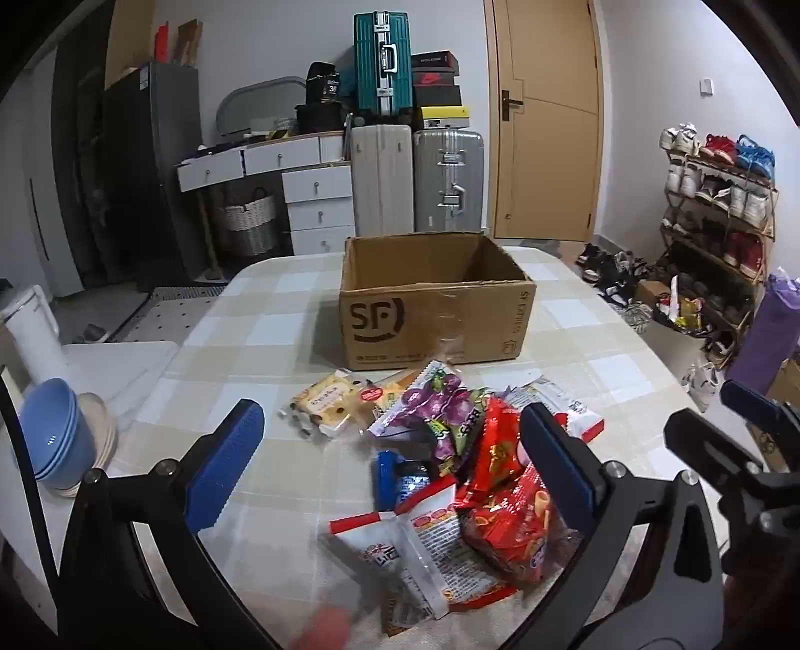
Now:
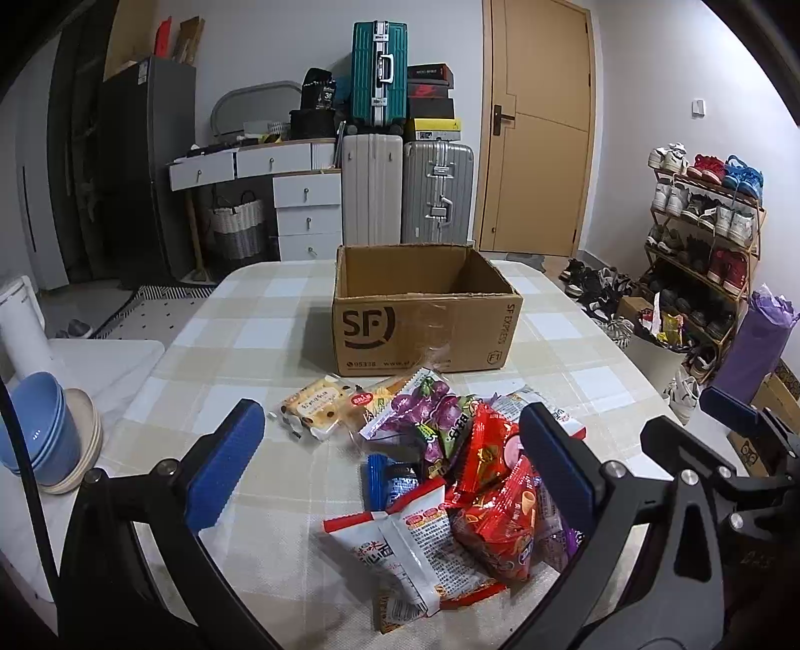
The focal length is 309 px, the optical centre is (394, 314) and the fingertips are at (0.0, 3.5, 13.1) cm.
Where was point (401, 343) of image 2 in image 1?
[412, 335]
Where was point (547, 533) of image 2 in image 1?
[561, 535]
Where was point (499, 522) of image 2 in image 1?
[509, 525]
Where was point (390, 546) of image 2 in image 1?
[396, 549]
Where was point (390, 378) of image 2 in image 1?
[402, 372]
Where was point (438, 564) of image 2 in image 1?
[446, 567]
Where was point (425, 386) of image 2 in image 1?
[436, 380]
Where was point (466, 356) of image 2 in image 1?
[479, 346]
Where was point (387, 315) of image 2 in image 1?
[396, 306]
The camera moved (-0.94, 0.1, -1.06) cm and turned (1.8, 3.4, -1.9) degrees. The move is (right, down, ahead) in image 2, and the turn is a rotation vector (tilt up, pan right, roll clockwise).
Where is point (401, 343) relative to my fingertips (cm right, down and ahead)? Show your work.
Match in image 1: (412, 335)
Lens distortion: small
Corrected for the turn = (412, 335) rotated by (-1.8, -3.4, 1.9) degrees = (393, 345)
Parallax in x = 393 - 401 = -8 px, too small to triangulate
Estimated depth: about 33.1 cm
Right of the camera = (x - centre x) * depth / focal length = (401 - 394) * 33.1 / 309 = 0.7 cm
Down from the camera = (y - centre y) * depth / focal length = (343 - 314) * 33.1 / 309 = 3.1 cm
From the fingertips = (right, down, depth) - fingertips = (0.7, 3.1, 33.1) - (0.0, 3.5, 13.1) = (0.7, -0.4, 20.0) cm
Between the fingers? no
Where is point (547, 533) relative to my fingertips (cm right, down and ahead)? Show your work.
Match in image 1: (561, 535)
Lens distortion: too large to triangulate
Estimated depth: about 14.6 cm
Right of the camera: about 10.1 cm
Down from the camera: about 14.5 cm
From the fingertips = (right, down, depth) - fingertips = (10.1, 14.5, 14.6) - (0.0, 3.5, 13.1) = (10.1, 11.0, 1.5) cm
Between the fingers? no
